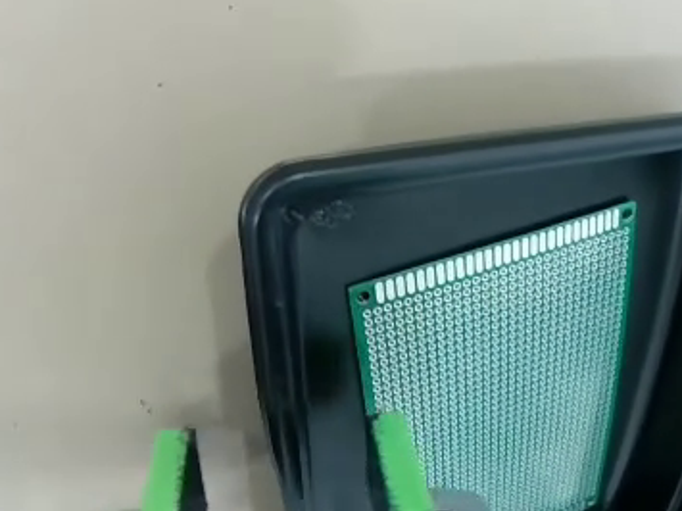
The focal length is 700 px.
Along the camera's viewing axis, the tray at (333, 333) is 151mm out.
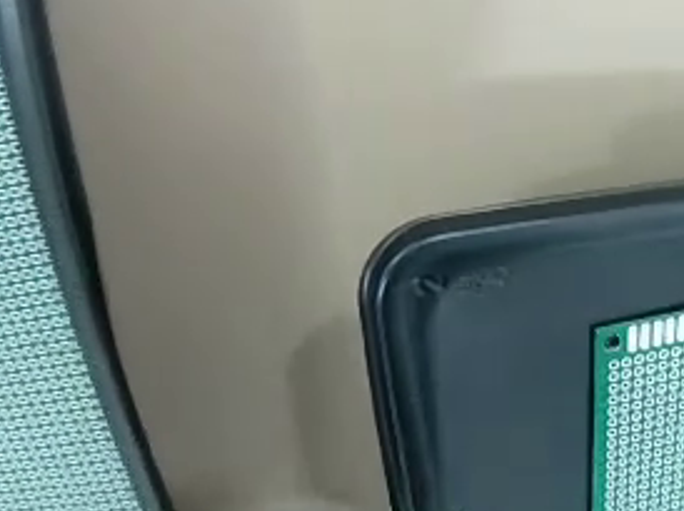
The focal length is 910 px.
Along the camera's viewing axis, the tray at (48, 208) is 119mm out.
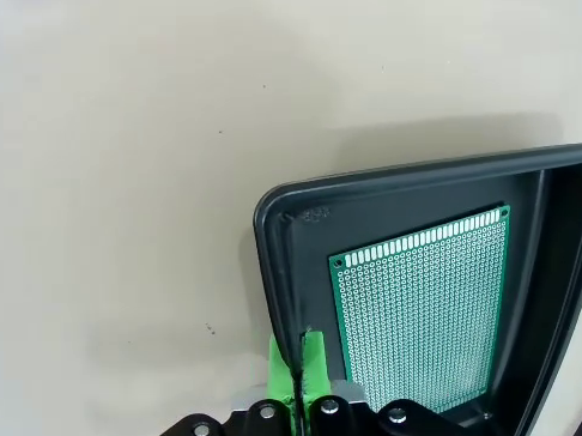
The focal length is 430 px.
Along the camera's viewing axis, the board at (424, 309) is 166mm out.
